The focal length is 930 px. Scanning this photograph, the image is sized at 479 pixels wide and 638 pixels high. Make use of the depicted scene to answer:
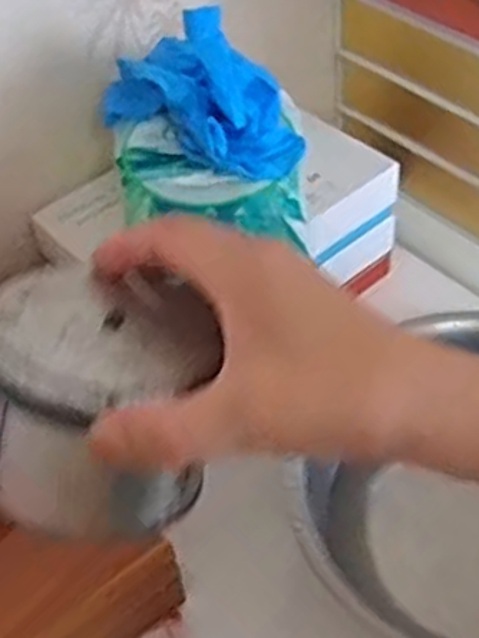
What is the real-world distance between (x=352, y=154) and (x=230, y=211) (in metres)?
0.143

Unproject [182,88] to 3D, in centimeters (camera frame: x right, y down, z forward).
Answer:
(-3.0, -12.4, 49.9)

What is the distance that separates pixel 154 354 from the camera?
1.092 feet

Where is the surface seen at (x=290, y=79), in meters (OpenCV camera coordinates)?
(0.035, -0.167, 0.649)

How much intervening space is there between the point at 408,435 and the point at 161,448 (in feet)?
0.258

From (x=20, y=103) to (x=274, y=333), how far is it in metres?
0.293

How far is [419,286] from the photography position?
66.0 cm

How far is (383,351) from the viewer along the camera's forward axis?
30.7 centimetres

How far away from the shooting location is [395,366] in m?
0.305

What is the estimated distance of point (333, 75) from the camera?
2.226 ft

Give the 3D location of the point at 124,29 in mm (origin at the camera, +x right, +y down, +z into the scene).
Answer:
(-68, -171, 547)

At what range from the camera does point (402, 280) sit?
66.7 cm

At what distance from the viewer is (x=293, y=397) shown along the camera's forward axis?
0.980ft

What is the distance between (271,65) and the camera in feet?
2.077

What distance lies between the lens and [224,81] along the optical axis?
49.2 centimetres
